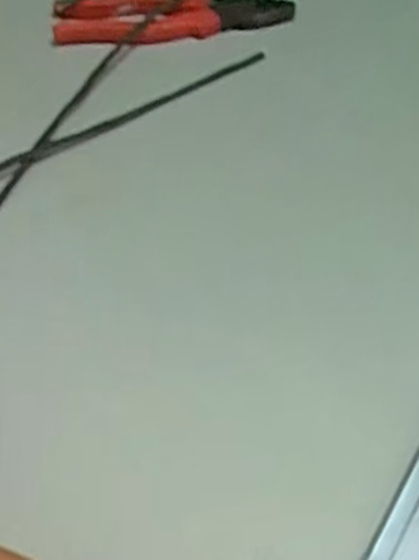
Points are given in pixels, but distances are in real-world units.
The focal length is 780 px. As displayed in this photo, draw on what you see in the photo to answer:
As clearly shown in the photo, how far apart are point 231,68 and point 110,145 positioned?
11.5 centimetres

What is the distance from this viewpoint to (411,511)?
0.391m

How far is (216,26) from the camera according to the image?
661 mm

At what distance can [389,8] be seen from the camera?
2.157ft

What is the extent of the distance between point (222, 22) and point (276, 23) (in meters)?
0.044

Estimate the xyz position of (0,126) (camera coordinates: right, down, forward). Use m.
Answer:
(-0.286, -0.209, 1.101)

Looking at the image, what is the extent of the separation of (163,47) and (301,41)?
0.112m

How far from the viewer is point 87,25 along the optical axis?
66.7 cm

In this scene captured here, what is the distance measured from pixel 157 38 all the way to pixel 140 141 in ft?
0.331

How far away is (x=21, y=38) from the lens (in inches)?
33.75

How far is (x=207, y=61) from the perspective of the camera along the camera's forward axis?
2.036 feet

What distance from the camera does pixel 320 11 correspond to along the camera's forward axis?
672 mm

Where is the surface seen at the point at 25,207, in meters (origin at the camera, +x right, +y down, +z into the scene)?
(-0.139, -0.053, 0.599)

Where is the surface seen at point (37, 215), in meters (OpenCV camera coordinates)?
(-0.132, -0.048, 0.609)

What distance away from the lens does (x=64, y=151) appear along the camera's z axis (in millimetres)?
577

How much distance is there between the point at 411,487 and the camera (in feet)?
1.313

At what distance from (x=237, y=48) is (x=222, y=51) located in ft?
0.047
